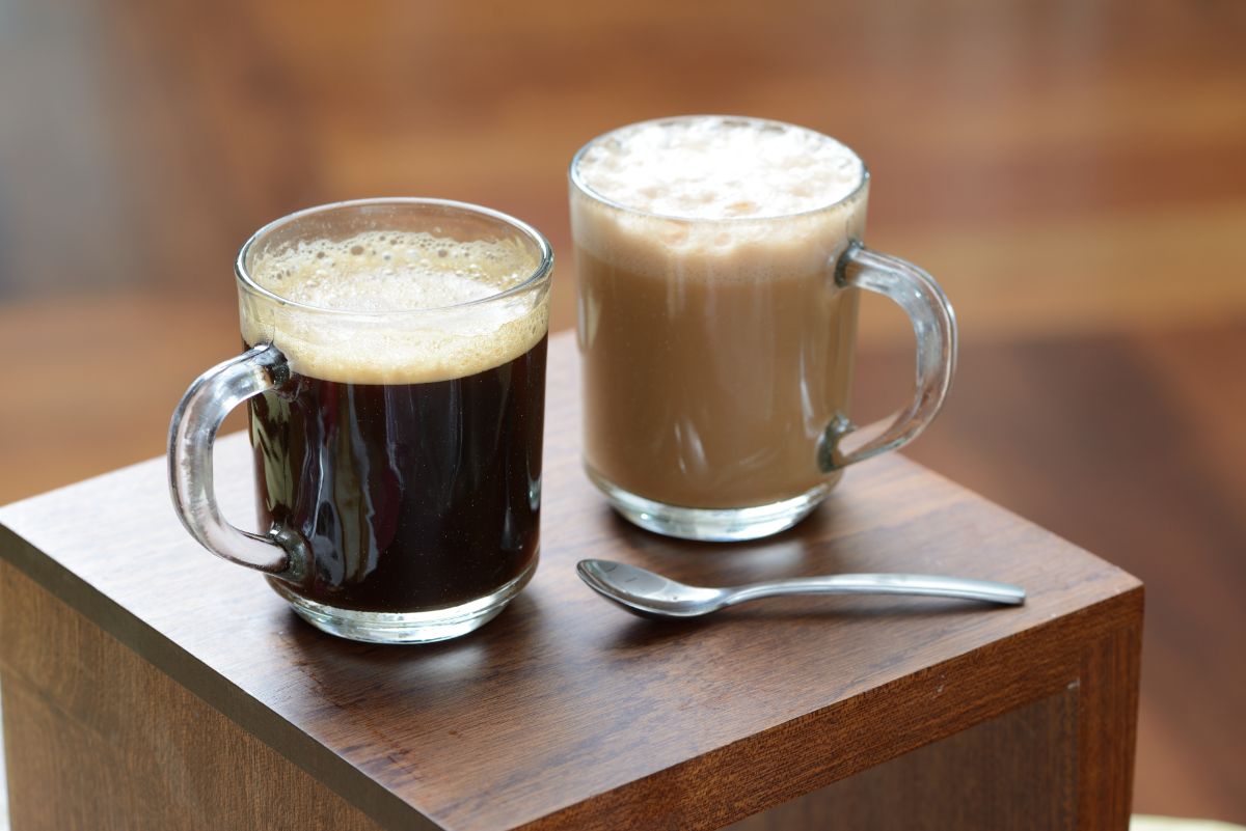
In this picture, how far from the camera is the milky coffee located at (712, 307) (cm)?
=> ~68.3 cm
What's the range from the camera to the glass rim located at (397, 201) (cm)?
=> ~68.8 cm
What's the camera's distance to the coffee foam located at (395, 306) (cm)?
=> ~64.8 cm
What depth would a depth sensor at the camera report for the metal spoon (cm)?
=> ~68.3 cm
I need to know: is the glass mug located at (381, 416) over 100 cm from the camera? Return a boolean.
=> false
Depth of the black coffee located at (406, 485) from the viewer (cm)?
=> ~64.2 cm
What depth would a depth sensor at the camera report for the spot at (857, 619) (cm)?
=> ~69.0 cm
